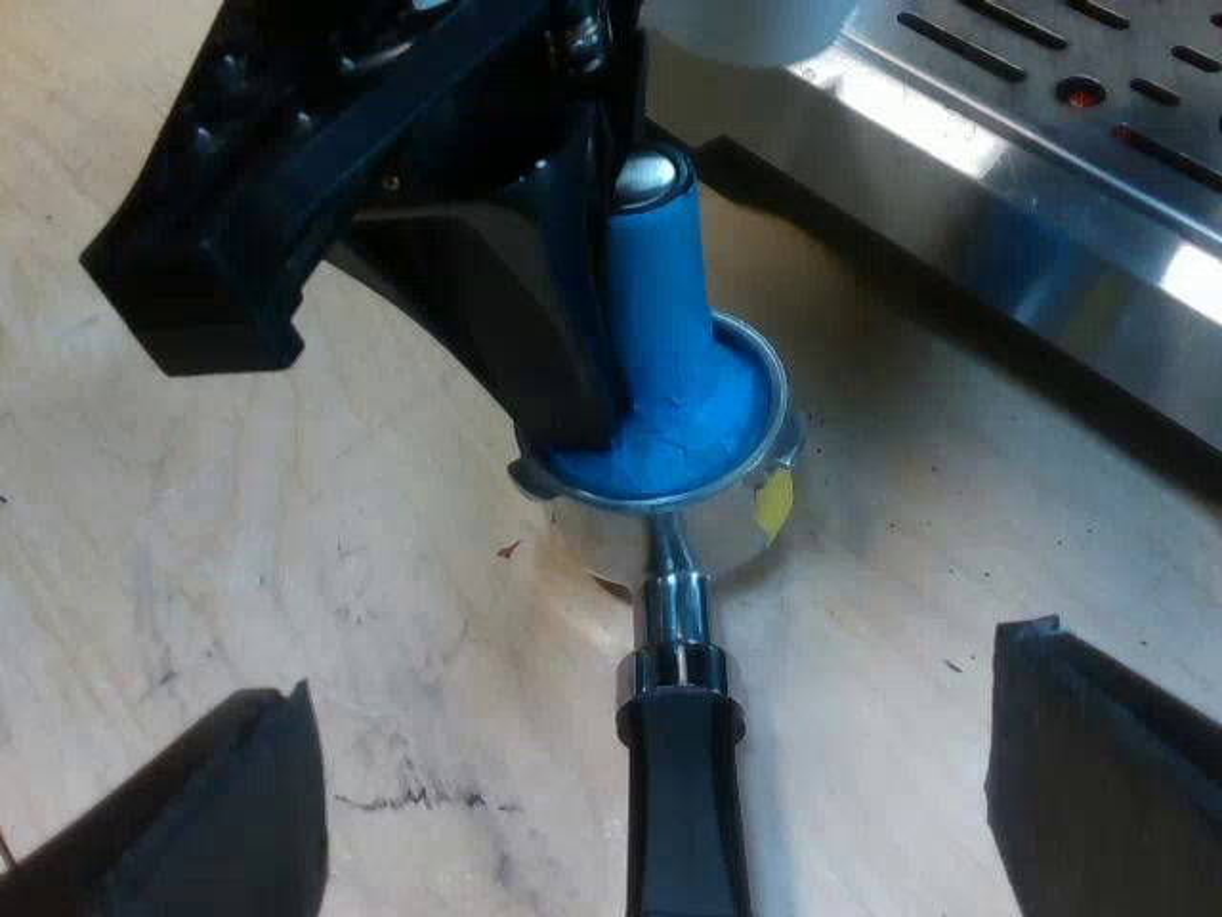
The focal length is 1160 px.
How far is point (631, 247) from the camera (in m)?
0.206
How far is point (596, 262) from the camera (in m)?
0.201
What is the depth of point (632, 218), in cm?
20.3
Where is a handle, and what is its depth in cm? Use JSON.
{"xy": [680, 734], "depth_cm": 22.2}
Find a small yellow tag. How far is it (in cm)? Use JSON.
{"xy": [774, 497], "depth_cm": 24.7}
